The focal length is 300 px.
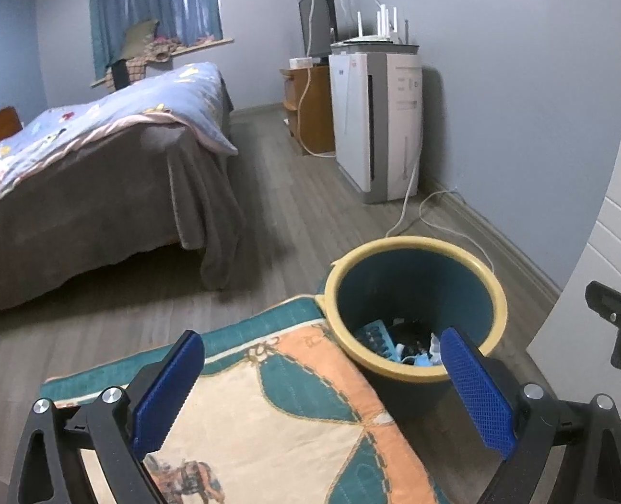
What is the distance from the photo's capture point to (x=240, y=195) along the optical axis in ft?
4.23

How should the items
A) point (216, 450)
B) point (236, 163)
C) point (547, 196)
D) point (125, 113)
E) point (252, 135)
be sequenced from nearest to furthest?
1. point (216, 450)
2. point (547, 196)
3. point (125, 113)
4. point (236, 163)
5. point (252, 135)

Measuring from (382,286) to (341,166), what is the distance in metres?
0.92

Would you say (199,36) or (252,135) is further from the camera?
(199,36)

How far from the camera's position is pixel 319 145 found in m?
1.59

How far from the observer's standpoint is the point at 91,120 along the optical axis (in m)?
0.62

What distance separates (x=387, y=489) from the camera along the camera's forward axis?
211 mm

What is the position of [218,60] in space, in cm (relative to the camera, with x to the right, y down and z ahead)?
(-97.0, -195.8, 247.0)

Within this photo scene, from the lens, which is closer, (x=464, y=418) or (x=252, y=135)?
(x=464, y=418)

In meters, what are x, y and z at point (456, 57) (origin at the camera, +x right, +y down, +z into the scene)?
(0.456, -0.622, 0.704)

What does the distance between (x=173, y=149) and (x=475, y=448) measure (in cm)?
90.8

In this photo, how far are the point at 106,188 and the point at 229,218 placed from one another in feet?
1.29

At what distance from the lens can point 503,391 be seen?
6.4cm

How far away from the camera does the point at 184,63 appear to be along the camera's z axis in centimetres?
239.7

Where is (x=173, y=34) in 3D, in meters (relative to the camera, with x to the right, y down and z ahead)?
(-1.664, -2.561, 2.509)

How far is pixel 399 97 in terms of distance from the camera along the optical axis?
87.9cm

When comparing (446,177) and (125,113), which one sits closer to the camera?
(125,113)

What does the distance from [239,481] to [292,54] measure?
3.28 m

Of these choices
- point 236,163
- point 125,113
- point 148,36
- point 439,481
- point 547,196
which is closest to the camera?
point 439,481

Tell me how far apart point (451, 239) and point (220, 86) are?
1.38 m

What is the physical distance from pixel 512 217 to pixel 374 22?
104.3 centimetres

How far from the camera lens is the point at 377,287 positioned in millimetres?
505

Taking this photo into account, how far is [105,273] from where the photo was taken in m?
0.93
